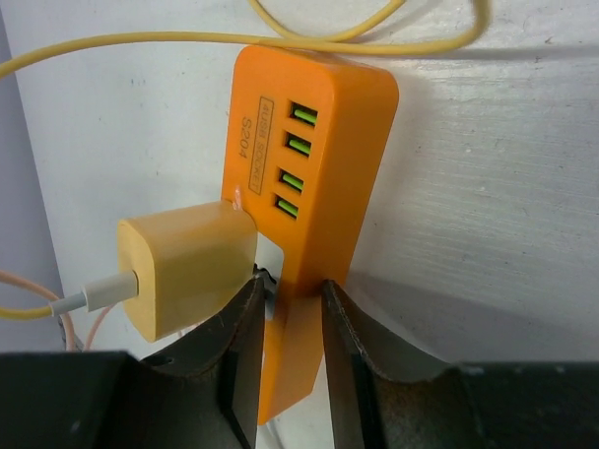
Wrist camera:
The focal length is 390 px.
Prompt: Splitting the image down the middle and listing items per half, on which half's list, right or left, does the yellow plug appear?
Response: left

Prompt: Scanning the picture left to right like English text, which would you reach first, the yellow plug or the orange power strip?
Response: the yellow plug

